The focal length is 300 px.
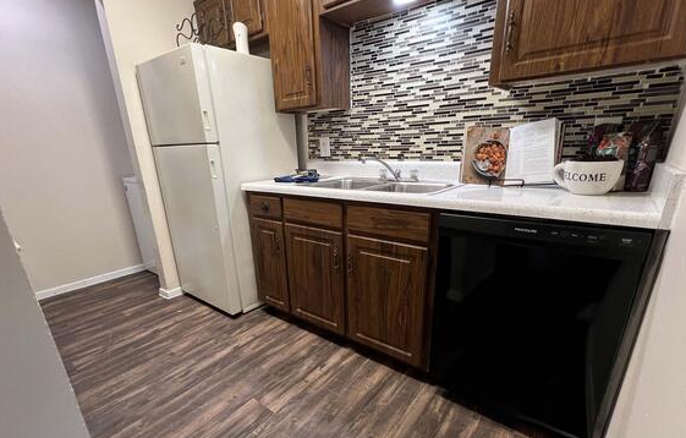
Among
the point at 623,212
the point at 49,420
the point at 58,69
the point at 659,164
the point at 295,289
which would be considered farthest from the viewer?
the point at 58,69

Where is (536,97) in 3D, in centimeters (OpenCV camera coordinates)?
(87, -54, 140)

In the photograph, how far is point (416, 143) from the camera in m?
1.80

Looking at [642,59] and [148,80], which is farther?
[148,80]

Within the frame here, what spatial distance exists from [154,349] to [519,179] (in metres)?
2.16

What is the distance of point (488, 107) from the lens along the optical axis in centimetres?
153

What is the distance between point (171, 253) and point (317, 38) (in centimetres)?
185

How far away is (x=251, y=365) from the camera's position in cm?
159

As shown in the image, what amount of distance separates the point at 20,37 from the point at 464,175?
10.6ft

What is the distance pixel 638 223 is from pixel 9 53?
3664mm

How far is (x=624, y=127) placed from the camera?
1.22m

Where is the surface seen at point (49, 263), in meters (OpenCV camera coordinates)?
(-2.41, 0.37, 2.42)

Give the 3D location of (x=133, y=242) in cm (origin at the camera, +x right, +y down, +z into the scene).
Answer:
(-201, 23, 287)

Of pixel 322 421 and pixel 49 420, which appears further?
pixel 322 421

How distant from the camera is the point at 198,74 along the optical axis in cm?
169

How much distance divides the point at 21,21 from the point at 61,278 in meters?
1.95

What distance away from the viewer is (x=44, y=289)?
240 centimetres

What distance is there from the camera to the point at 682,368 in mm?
561

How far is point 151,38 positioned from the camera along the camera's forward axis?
2068 mm

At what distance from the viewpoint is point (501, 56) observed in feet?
3.90

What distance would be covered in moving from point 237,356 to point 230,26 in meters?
2.12

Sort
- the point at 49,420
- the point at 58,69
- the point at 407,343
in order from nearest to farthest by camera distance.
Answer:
the point at 49,420 → the point at 407,343 → the point at 58,69

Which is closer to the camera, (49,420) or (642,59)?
(49,420)
